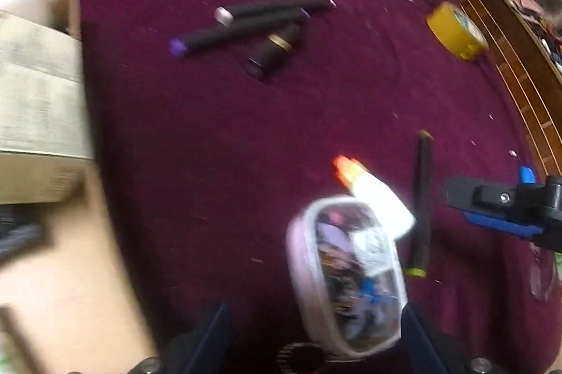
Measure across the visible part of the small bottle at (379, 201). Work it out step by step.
Physical size ≈ 7.7 cm
Endpoints: (339, 156), (407, 231)
Apparent size = √((407 − 339)² + (231 − 156)²) = 101 px
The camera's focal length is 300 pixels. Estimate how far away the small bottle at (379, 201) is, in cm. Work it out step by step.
Distance from the camera = focal length × physical size / apparent size = 300 × 7.7 / 101 = 22.9 cm
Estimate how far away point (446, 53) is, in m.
0.392
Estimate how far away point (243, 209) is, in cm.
18.8
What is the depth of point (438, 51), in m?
0.382
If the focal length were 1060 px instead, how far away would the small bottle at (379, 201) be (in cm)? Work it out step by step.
Distance from the camera = focal length × physical size / apparent size = 1060 × 7.7 / 101 = 80.8 cm
